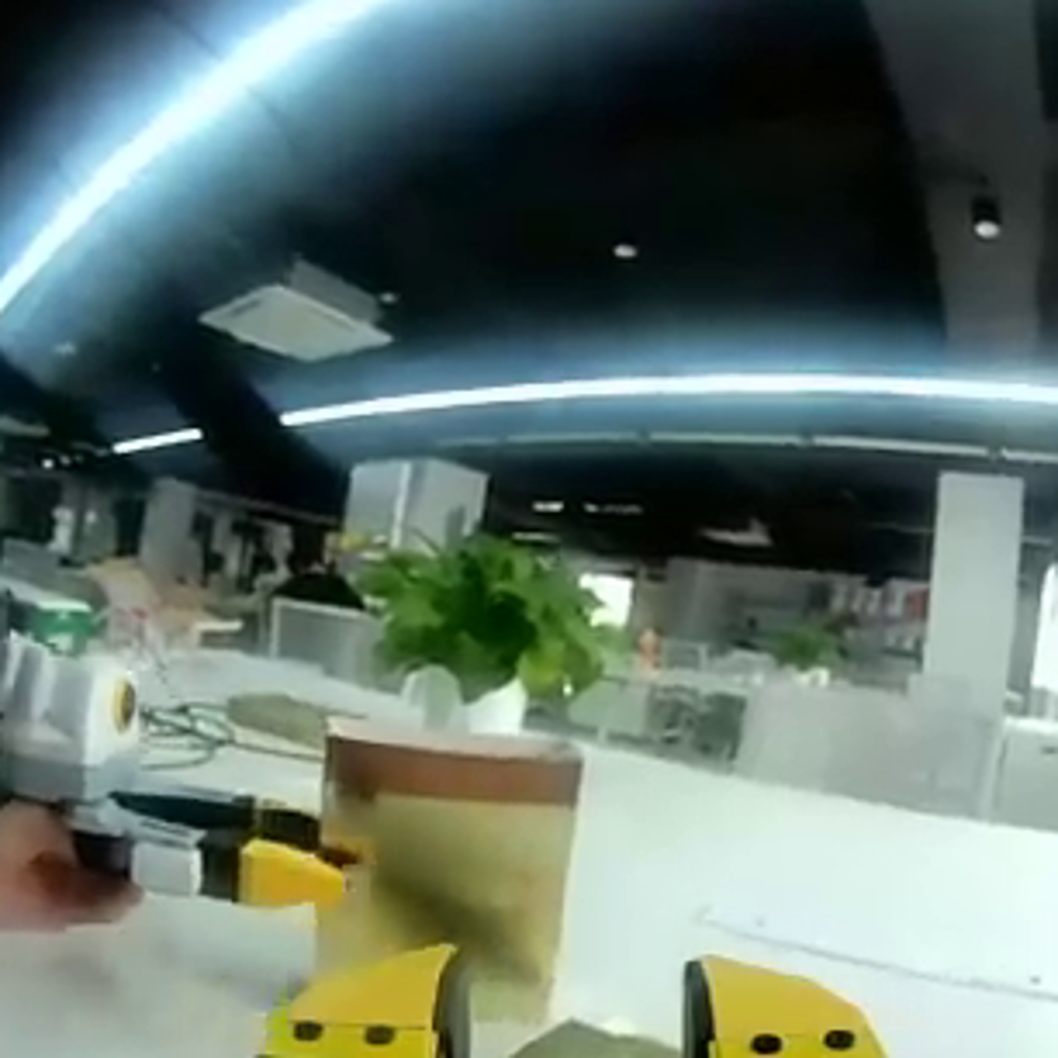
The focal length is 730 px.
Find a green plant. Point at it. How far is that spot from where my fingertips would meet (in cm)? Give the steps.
Where the fingertips would meet: pixel (663, 908), depth ≈ 12.8 cm
Green plant: pixel (482, 606), depth ≈ 92.6 cm
Ahead = object depth - fingertip depth = 92.6 - 12.8 = 79.8 cm
Right of the fingertips ≈ -16.4 cm
Down from the fingertips ≈ -5.9 cm
Total distance = sqrt(ahead^2 + right^2 + down^2) = sqrt(79.8^2 + (-16.4)^2 + (-5.9)^2) = 81.7 cm
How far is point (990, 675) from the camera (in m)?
4.795
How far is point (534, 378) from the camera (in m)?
4.474
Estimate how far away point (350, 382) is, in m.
4.662
